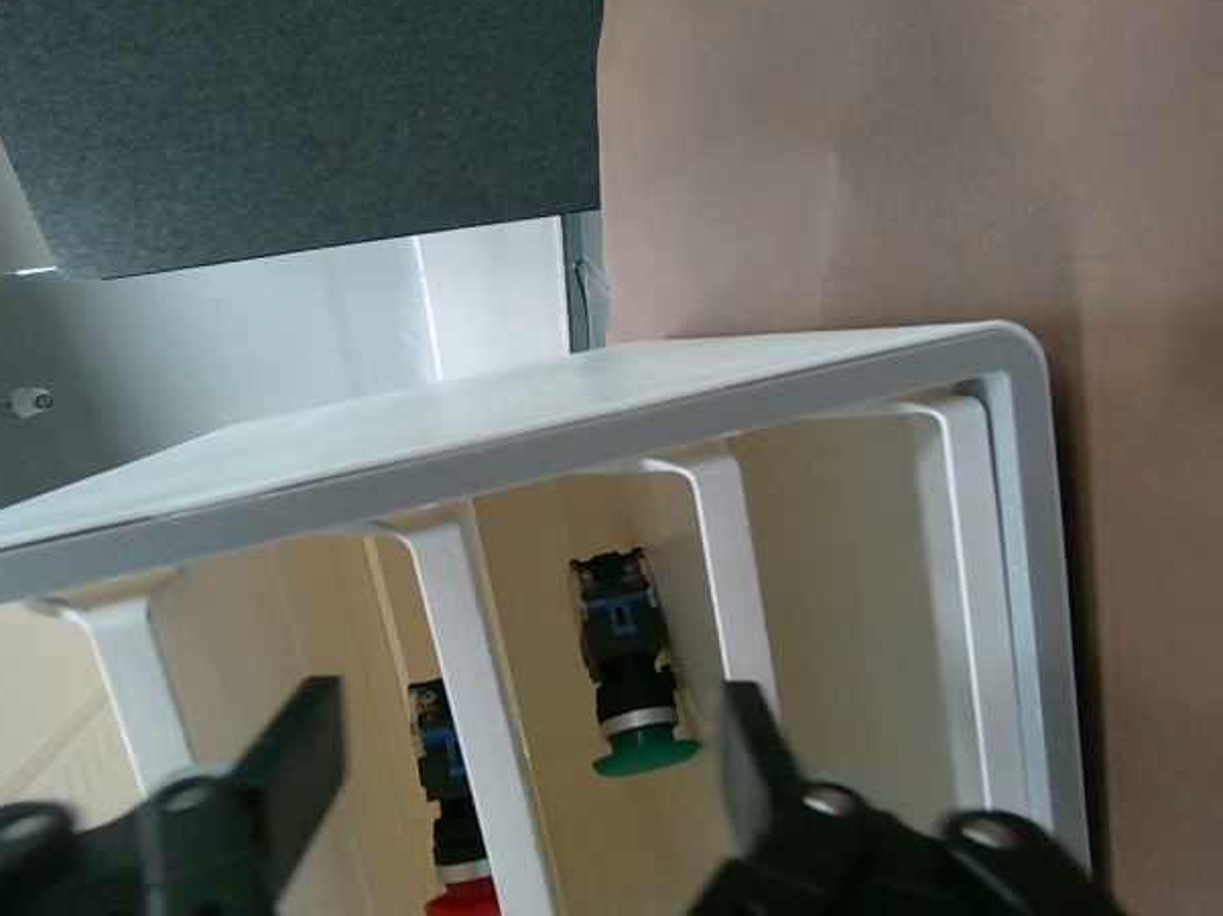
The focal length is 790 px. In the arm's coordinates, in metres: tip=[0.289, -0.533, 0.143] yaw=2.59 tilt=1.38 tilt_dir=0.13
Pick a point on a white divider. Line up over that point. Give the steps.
White divider: pixel (474, 632)
Where the gripper would land: (1132, 579)
Error right in the image ≈ -0.025 m
Error up in the image ≈ 0.005 m (measured parallel to the ground, though from here the point appears below the landing spot)
Image right, in the arm's axes = (cos(yaw), sin(yaw)) = (cos(2.59), sin(2.59)) = (-0.852, 0.524)
Image up, in the arm's axes = (-sin(yaw), cos(yaw)) = (-0.524, -0.852)
Move = error right × image right + error up × image up = -0.025 × (-0.852, 0.524) + 0.005 × (-0.524, -0.852) = (0.019, -0.017) m
New position = tip + move = (0.289, -0.533) + (0.019, -0.017) = (0.308, -0.550) m
Distance to move = √(0.019² + (-0.017)²) = 0.025 m
Lined up already (within 0.02 m)? 0.025 ≥ 0.02, so no
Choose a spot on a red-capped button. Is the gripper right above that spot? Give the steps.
Red-capped button: pixel (439, 833)
Where the gripper would land: (1132, 579)
Error right in the image ≈ -0.032 m
Error up in the image ≈ -0.118 m
Image right, in the arm's axes = (cos(yaw), sin(yaw)) = (cos(2.59), sin(2.59)) = (-0.852, 0.524)
Image up, in the arm's axes = (-sin(yaw), cos(yaw)) = (-0.524, -0.852)
Move = error right × image right + error up × image up = -0.032 × (-0.852, 0.524) + (-0.118) × (-0.524, -0.852) = (0.089, 0.084) m
New position = tip + move = (0.289, -0.533) + (0.089, 0.084) = (0.378, -0.449) m
Distance to move = √(0.089² + 0.084²) = 0.122 m
Lined up (within 0.02 m)? 0.122 ≥ 0.02, so no
